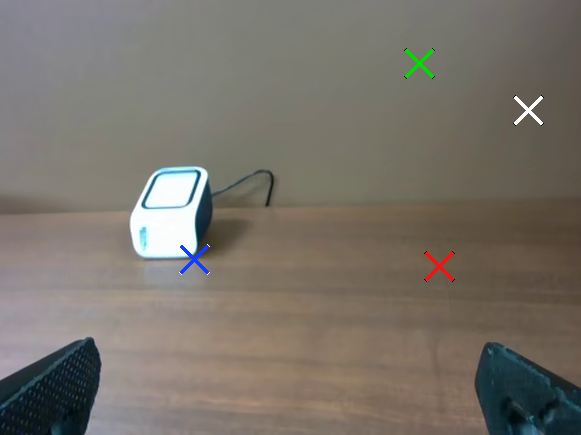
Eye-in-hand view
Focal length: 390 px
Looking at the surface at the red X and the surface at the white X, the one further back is the surface at the white X.
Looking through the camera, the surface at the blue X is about 20.4 inches away.
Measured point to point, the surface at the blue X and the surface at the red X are 12.0 inches apart.
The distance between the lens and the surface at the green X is 20.8 inches.
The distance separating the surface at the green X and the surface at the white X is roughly 6.5 inches.
